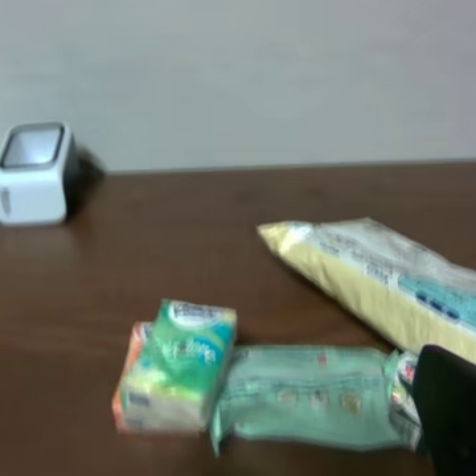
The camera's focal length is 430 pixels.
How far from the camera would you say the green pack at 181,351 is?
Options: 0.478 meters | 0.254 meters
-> 0.254 meters
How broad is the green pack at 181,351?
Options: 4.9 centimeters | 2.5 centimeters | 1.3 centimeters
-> 4.9 centimeters
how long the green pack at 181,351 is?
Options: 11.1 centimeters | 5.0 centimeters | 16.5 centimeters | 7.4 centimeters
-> 7.4 centimeters
